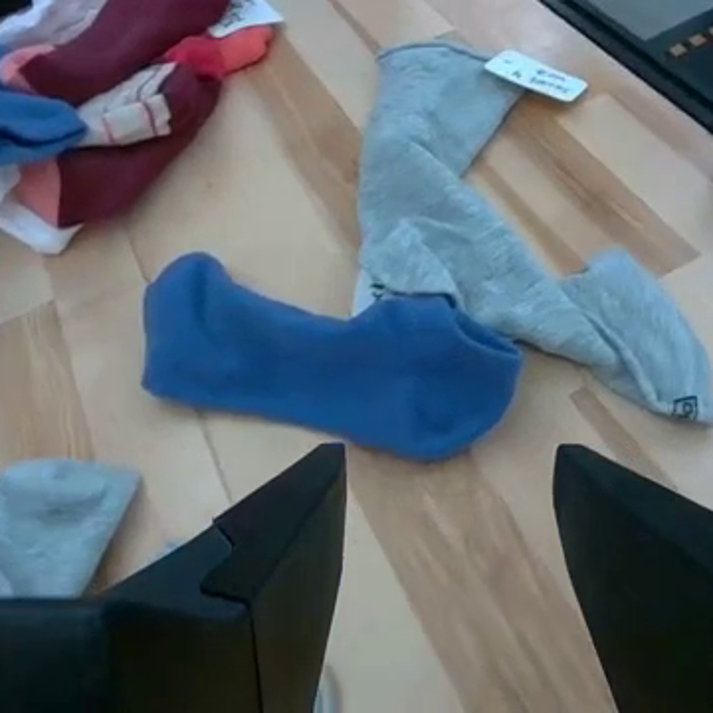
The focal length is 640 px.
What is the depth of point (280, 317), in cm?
25.3
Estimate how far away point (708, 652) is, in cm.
6.3
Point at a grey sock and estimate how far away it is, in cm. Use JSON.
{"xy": [500, 258], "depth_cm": 26.8}
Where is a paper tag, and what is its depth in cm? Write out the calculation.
Pixel: (535, 78)
Edges: (492, 58), (579, 95)
Size in pixels = sqrt((579 - 492)^2 + (95 - 58)^2) = 95 px
Actual size: about 5.1 cm
Distance = focal length * actual size / size in pixels = 640 * 5.1 / 95 = 34.4 cm
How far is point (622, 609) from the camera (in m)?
0.080
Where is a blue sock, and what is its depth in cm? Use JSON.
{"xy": [321, 367], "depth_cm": 25.0}
